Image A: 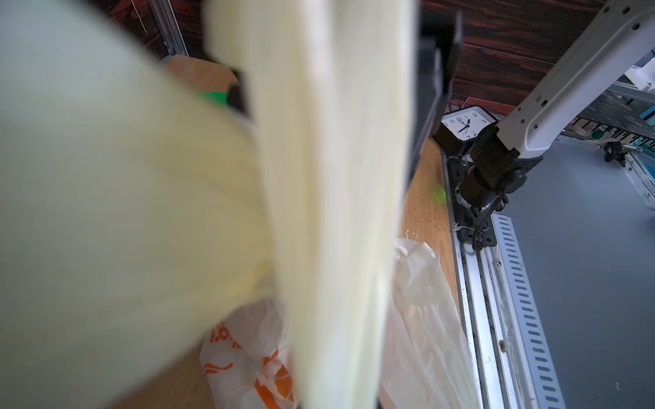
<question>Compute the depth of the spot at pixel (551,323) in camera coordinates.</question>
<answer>368 millimeters</answer>
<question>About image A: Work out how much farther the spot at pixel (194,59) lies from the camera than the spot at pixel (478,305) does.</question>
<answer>219 millimeters</answer>
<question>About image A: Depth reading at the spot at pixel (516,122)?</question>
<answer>332 millimeters</answer>
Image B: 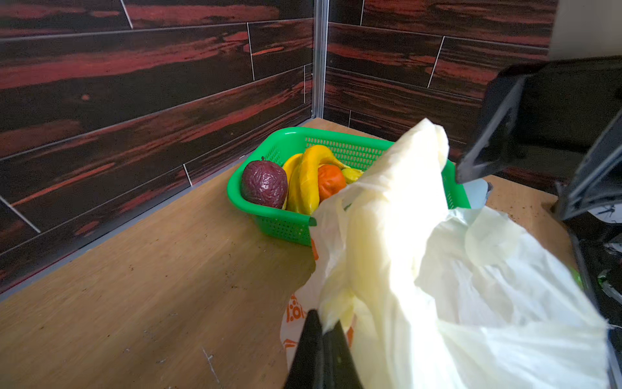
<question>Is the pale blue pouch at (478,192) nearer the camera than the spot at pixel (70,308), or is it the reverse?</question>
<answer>the spot at pixel (70,308)</answer>
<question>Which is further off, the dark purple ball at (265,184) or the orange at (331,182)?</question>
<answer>the orange</answer>
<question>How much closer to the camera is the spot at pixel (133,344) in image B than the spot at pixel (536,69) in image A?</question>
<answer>279 millimeters</answer>
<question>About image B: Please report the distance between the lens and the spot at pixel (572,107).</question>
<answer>138 millimeters</answer>
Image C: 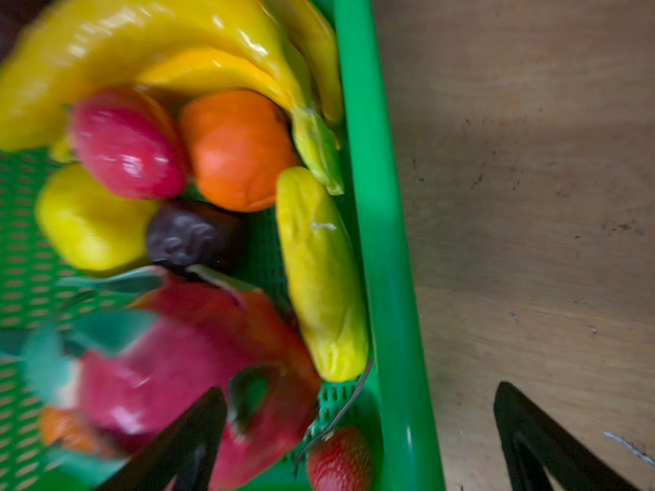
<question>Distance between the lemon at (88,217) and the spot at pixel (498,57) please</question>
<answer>297 millimeters</answer>
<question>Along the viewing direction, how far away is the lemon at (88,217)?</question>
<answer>189 millimeters</answer>
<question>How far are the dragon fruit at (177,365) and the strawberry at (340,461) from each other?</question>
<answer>99 millimeters</answer>
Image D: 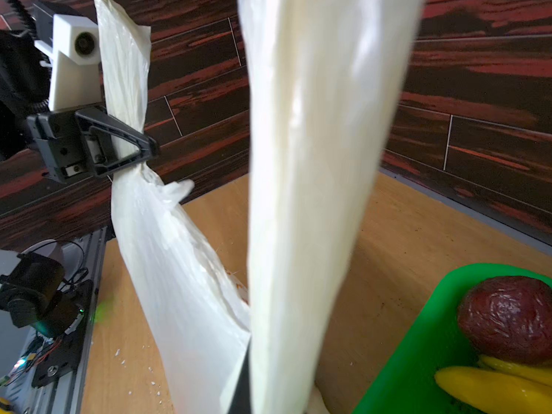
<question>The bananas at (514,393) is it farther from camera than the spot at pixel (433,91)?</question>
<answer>no</answer>
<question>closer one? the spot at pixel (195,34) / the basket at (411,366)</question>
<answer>the basket at (411,366)</answer>
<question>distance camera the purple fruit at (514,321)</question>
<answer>229 millimeters</answer>
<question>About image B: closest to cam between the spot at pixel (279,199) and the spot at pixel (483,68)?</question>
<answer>the spot at pixel (279,199)</answer>
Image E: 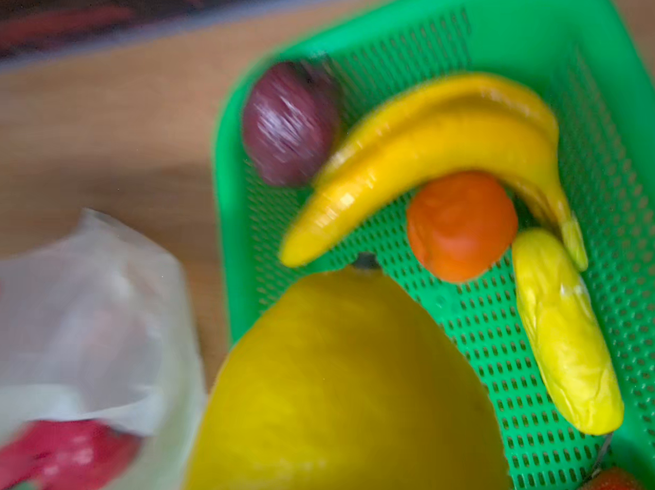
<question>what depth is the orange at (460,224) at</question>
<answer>219 millimeters</answer>
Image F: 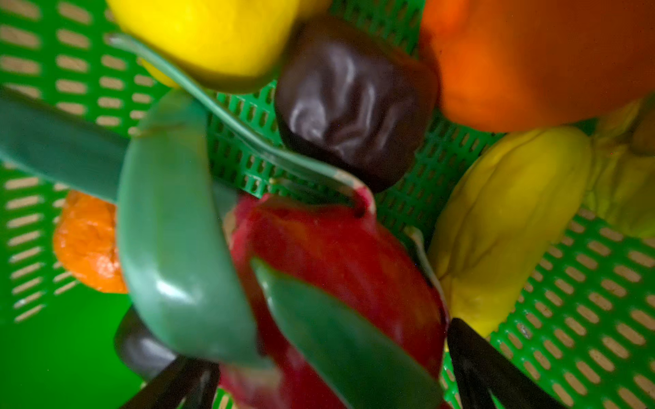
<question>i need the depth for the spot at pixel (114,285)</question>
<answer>93 millimeters</answer>
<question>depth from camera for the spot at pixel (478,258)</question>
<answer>104 millimeters</answer>
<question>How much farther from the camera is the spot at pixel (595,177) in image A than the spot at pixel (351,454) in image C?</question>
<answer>411 millimeters</answer>
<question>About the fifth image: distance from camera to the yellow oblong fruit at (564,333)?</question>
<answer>210 millimeters</answer>
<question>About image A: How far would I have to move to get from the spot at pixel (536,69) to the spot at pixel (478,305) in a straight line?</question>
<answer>548 millimeters</answer>
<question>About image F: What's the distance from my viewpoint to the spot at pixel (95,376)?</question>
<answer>113 millimeters</answer>
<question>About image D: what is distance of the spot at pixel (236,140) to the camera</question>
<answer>796 millimeters</answer>
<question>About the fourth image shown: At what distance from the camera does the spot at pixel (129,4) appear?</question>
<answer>532 millimeters</answer>
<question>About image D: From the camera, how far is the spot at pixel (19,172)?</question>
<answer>572 millimeters</answer>
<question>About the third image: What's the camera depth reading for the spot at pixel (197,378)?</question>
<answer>122 millimeters</answer>
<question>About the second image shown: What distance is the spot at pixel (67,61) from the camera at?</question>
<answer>283 millimeters</answer>
